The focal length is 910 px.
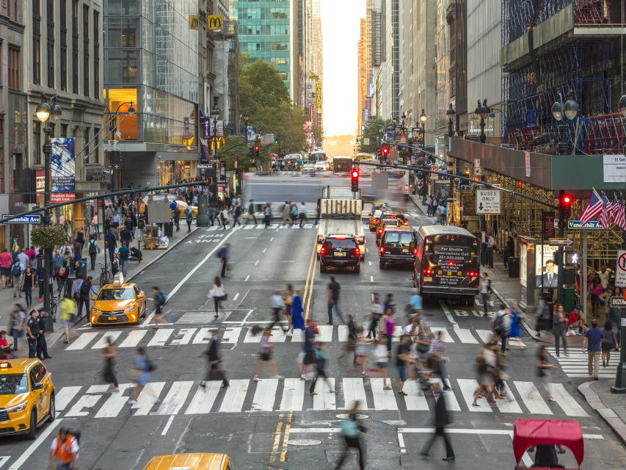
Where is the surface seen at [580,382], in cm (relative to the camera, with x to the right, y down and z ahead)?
(777, 428, 2656)

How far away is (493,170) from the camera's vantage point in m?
52.6

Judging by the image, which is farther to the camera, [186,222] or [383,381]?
[186,222]

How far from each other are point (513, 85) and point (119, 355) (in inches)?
1710

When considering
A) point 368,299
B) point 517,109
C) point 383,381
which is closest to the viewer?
point 383,381

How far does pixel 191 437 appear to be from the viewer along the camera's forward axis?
2054 centimetres

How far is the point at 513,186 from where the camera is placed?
53492 mm

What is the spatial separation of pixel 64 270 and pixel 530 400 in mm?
24244

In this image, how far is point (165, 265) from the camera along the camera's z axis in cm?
5123

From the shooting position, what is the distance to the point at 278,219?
7368 centimetres

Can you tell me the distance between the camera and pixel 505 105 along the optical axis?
68.0 meters

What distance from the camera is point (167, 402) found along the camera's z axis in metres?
24.0

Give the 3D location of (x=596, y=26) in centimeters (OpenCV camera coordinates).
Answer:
(1346, -988, 4337)

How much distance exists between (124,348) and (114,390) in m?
5.92

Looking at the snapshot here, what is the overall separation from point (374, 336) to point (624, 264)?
1051cm

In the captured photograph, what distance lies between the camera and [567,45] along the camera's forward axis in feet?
159

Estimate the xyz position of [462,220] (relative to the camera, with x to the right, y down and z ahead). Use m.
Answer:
(9.48, -0.91, 57.80)

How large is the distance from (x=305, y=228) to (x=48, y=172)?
109ft

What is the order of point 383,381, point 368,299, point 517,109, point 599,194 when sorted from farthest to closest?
point 517,109 → point 368,299 → point 599,194 → point 383,381

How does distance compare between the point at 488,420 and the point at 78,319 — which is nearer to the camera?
the point at 488,420

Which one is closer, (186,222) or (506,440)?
(506,440)

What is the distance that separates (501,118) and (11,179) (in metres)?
38.6

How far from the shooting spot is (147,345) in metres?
31.6
